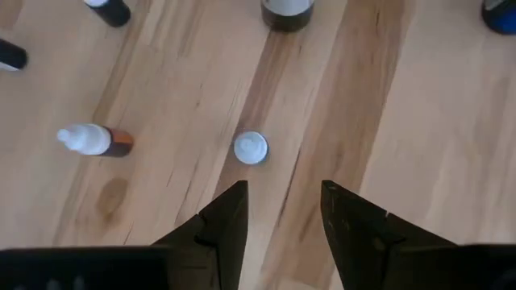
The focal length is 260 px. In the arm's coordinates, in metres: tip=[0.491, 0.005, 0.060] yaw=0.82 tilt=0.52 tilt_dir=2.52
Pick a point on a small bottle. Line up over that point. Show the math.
Small bottle: pixel (92, 139)
Going straight down, the gripper lands at: (285, 189)
Offset right in the picture ~ -0.107 m
Offset up in the picture ~ 0.026 m
Picture right, in the arm's axes = (cos(yaw), sin(yaw)) = (cos(0.82), sin(0.82)) = (0.682, 0.731)
Picture up, in the arm's axes = (-sin(yaw), cos(yaw)) = (-0.731, 0.682)
Move = offset right * picture right + offset up * picture up = -0.107 * (0.682, 0.731) + 0.026 * (-0.731, 0.682) = (-0.092, -0.060) m
Goal = tip + move = (0.491, 0.005) + (-0.092, -0.060) = (0.399, -0.055) m
Length of the move = sqrt((-0.092)**2 + (-0.060)**2) = 0.110 m
Lined up before the move (within 0.02 m)? 0.110 >= 0.02, so no
